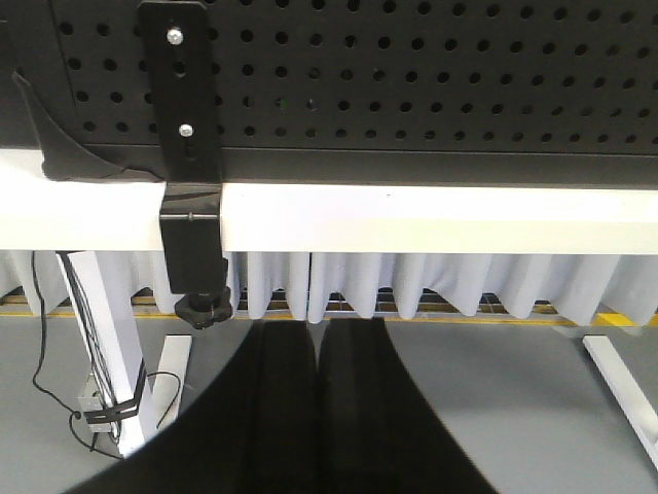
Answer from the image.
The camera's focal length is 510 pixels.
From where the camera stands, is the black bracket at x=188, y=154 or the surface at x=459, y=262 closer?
black bracket at x=188, y=154
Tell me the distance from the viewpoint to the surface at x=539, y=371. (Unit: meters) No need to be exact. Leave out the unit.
1.26
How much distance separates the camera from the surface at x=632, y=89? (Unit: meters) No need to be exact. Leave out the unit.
0.26
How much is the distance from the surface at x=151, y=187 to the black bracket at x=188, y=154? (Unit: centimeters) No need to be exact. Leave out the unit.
3
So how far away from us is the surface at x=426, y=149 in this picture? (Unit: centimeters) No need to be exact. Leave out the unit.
28
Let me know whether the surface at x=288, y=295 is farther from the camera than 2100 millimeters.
no
